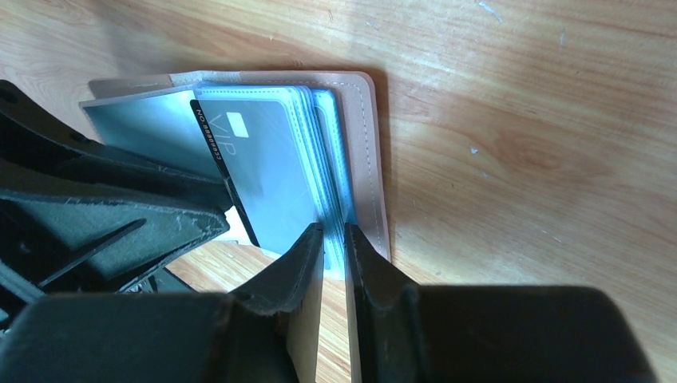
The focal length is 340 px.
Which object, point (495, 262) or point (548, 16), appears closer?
point (548, 16)

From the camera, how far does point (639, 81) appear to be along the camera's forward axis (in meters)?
0.076

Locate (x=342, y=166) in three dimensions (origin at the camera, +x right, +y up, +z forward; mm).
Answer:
(3, 9, 129)

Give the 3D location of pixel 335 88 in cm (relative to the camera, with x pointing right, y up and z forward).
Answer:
(0.0, 3.4, 11.7)

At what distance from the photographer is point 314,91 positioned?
0.382ft

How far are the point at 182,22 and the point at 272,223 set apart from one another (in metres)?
0.100

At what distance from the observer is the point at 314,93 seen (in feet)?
0.383

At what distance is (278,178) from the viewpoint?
14.6 cm

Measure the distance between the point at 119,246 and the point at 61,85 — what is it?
0.197 m

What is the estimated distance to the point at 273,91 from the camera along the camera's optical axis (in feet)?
0.390

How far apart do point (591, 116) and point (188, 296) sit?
97 mm

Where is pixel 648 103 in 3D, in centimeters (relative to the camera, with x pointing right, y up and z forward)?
(7.1, 2.0, 7.7)

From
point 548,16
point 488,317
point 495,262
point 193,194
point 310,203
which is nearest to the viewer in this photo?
point 488,317

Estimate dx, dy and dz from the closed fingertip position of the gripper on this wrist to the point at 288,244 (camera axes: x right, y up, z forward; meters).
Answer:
(-0.017, -0.009, 0.022)

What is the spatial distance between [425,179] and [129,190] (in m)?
0.127

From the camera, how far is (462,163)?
0.111 meters

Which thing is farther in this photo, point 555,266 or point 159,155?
point 159,155

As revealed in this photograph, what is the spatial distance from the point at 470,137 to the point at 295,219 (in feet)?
0.274

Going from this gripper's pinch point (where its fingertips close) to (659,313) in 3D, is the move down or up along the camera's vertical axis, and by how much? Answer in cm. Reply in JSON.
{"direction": "down", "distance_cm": 1.8}

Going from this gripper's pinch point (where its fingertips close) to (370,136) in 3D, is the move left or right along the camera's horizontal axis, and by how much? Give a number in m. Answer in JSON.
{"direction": "right", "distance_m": 0.018}

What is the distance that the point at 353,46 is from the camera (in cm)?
11.1

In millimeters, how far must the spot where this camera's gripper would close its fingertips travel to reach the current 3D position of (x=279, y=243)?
35

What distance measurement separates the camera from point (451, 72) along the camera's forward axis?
0.098m

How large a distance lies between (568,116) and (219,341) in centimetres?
9.5

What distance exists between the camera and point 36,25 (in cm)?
23.8

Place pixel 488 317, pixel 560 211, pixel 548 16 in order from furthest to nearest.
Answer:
pixel 560 211, pixel 548 16, pixel 488 317
